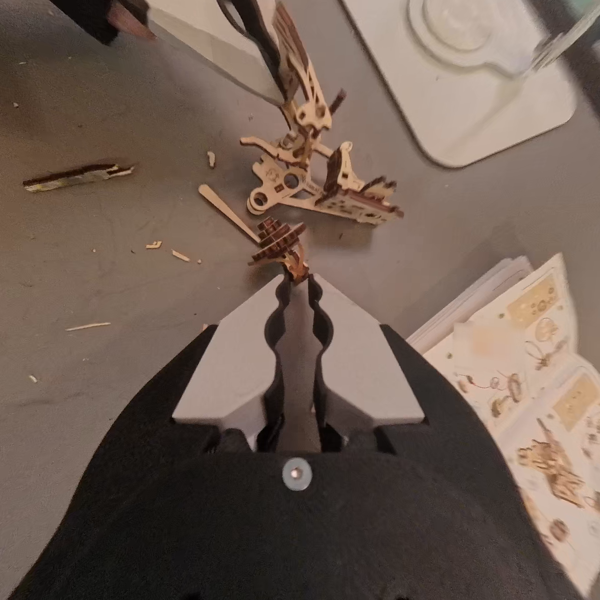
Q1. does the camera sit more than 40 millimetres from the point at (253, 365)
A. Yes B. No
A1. A

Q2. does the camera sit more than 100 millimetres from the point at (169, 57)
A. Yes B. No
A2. A

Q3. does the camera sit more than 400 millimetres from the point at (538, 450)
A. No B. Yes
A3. A

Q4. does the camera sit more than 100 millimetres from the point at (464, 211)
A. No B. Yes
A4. B

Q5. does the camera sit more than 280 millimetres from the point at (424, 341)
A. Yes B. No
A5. B

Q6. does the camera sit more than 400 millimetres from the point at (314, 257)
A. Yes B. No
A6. B

